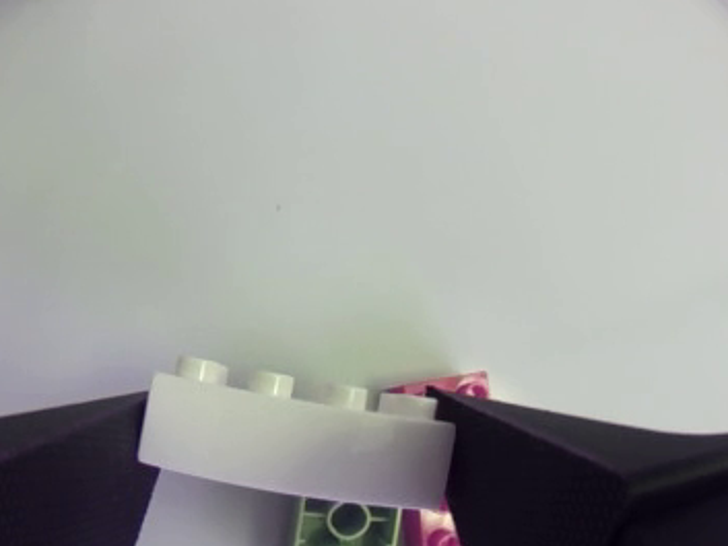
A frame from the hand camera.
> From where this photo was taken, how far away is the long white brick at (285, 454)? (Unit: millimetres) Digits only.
97
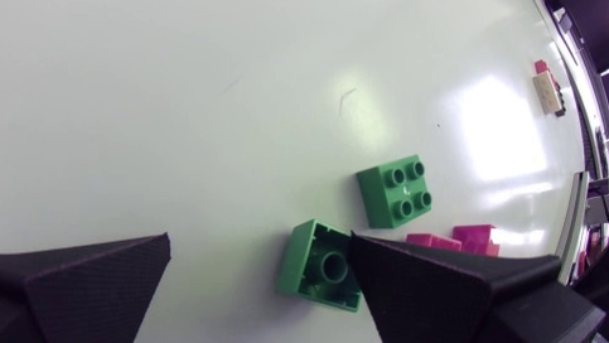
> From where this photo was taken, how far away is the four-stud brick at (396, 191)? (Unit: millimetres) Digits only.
135
